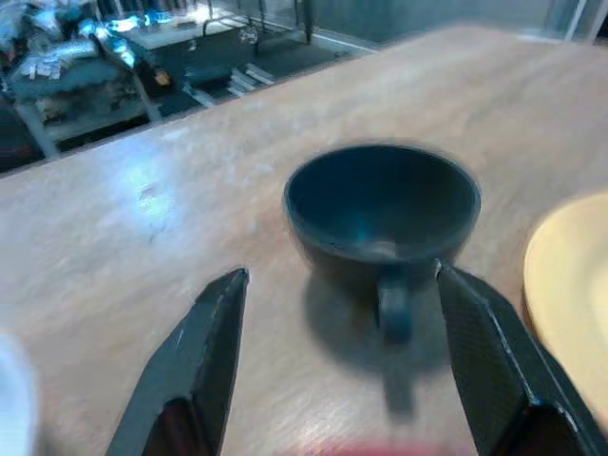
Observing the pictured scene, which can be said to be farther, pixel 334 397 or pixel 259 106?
pixel 259 106

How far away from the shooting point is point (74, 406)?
0.185 m

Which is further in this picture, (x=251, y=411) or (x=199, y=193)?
(x=199, y=193)

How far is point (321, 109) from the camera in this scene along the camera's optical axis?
1.395ft

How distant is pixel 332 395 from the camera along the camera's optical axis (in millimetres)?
180

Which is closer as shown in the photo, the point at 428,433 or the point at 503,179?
the point at 428,433

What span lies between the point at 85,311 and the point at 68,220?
0.104 m

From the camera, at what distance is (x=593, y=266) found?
20.0 cm

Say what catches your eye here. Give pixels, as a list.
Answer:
- cup [381,209]

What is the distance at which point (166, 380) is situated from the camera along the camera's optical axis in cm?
6.6

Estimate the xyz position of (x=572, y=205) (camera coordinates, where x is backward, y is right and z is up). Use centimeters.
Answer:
(-23.7, 16.2, 1.3)

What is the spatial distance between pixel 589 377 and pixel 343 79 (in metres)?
0.421

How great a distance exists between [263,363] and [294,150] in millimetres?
217

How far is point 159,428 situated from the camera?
0.062 metres

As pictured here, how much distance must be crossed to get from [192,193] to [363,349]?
19.4cm

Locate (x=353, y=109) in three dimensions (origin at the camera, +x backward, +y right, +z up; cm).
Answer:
(-42.1, 4.9, 12.8)

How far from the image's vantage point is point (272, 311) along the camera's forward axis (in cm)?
21.9

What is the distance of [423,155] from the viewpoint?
0.712 feet
